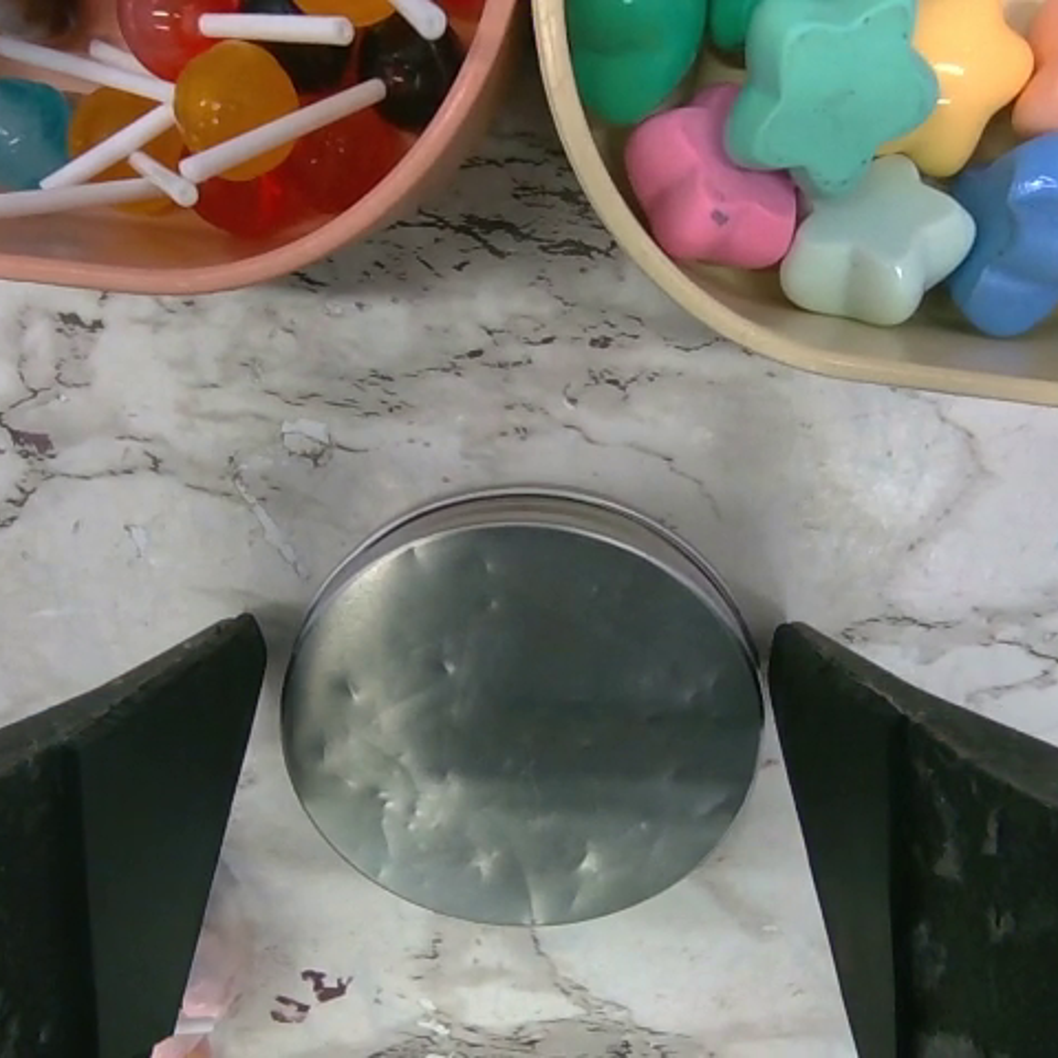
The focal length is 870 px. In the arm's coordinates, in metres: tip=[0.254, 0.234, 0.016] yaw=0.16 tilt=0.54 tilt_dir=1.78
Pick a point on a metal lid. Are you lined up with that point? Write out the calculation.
Metal lid: at (523, 710)
Going straight down, the gripper lands at: (512, 648)
Error right in the picture: about 0.002 m
Error up in the picture: about -0.007 m
Picture right, in the arm's axes = (cos(yaw), sin(yaw)) = (cos(0.16), sin(0.16)) = (0.987, 0.159)
Picture up, in the arm's axes = (-sin(yaw), cos(yaw)) = (-0.159, 0.987)
Move = error right * picture right + error up * picture up = 0.002 * (0.987, 0.159) + (-0.007) * (-0.159, 0.987) = (0.003, -0.007) m
Target = tip + move = (0.254, 0.234) + (0.003, -0.007) = (0.257, 0.227) m
Distance to move = sqrt(0.003^2 + (-0.007)^2) = 0.008 m
Lined up (within 0.02 m)? 0.008 < 0.02, so yes
